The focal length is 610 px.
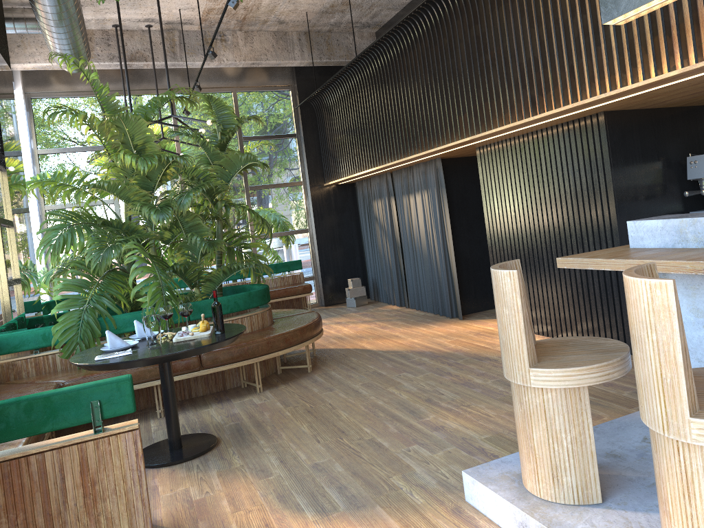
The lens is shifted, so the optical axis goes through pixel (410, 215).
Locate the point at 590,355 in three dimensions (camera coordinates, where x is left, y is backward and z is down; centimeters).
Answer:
(-76, -256, 59)

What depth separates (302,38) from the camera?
9.63 m

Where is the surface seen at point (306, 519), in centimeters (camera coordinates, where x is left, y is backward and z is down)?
(49, -294, 146)

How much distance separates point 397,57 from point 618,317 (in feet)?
12.9

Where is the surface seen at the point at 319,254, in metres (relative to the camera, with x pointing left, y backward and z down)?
(1.53, -10.25, 0.66)

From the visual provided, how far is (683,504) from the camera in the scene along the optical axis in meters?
1.85

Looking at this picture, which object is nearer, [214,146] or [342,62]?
[214,146]

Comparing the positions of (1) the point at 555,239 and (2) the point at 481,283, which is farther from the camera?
(2) the point at 481,283

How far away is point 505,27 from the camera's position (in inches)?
210

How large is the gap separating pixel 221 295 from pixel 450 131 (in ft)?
9.71

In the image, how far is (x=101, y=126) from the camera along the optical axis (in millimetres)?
5809

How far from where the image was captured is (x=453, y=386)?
4791 millimetres

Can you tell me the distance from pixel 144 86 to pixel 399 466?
793 centimetres

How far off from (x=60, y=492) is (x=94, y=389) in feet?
1.38

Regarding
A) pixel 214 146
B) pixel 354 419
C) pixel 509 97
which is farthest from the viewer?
pixel 214 146

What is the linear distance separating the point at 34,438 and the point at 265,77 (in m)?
7.65

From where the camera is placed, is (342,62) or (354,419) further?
(342,62)

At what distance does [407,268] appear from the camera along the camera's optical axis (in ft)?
29.0

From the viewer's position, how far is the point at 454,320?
7.54 meters

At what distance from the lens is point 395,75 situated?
742 cm

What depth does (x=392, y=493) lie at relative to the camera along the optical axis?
10.1 ft

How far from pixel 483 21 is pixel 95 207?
661 centimetres

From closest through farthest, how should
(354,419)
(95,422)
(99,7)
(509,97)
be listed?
(95,422), (354,419), (509,97), (99,7)
